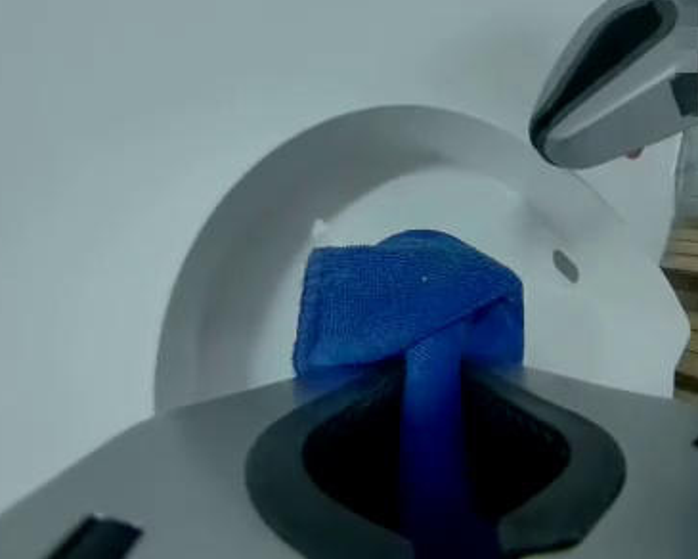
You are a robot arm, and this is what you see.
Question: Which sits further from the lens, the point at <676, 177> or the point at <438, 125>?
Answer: In terms of distance to the camera, between the point at <438, 125> and the point at <676, 177> the larger belongs to the point at <676, 177>.

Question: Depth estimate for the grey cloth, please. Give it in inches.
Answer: I don't see the grey cloth anywhere in the frame.

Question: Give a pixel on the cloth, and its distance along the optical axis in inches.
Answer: <408, 301>, 3.9 inches

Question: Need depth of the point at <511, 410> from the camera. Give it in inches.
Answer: The point at <511, 410> sits 2.7 inches from the camera.

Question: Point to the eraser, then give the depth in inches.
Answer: No eraser in view, so I can't say.

